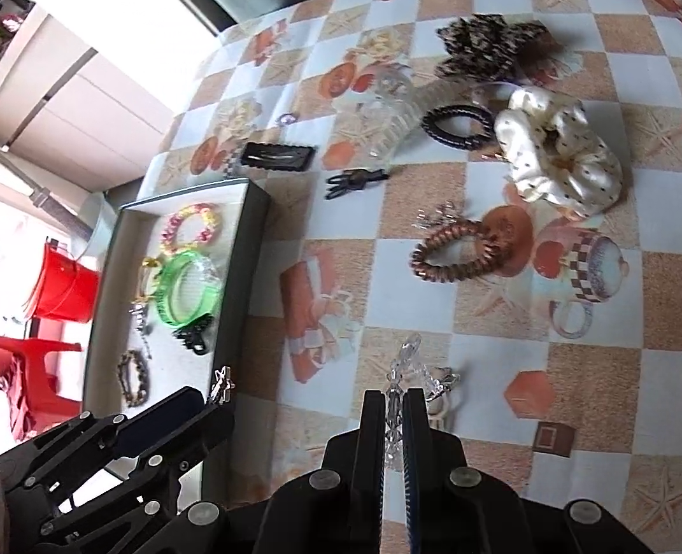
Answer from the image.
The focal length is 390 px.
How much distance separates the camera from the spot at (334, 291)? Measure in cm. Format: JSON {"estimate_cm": 29.6}
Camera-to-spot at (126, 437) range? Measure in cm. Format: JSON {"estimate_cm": 16.4}
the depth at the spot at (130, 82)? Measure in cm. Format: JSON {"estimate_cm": 86.4}
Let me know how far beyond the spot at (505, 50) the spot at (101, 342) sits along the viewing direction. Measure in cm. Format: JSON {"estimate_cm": 12.3}
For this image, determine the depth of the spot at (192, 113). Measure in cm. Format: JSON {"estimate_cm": 47.9}
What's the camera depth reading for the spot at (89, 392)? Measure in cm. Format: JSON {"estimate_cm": 36.6}
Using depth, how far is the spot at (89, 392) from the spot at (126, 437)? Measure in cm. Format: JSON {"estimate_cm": 27.4}
